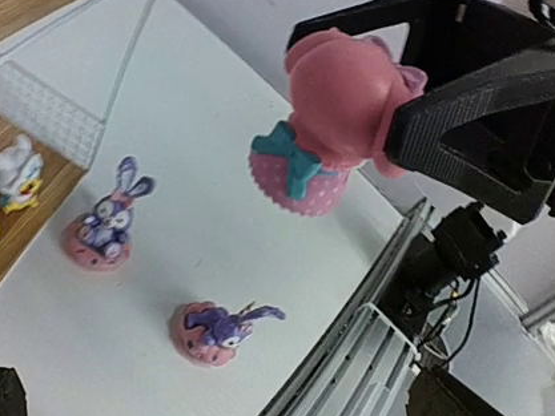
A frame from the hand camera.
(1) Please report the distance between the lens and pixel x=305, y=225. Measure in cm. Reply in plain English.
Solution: I'd estimate 58.8 cm.
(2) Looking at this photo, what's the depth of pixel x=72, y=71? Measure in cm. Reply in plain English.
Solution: I'd estimate 52.1 cm.
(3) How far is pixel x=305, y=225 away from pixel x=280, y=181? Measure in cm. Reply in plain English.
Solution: Around 43.2 cm, point to point.
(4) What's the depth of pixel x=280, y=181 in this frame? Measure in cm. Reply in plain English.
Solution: I'd estimate 15.9 cm.
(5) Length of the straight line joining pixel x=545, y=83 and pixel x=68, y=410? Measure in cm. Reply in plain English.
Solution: I'd say 35.5 cm.
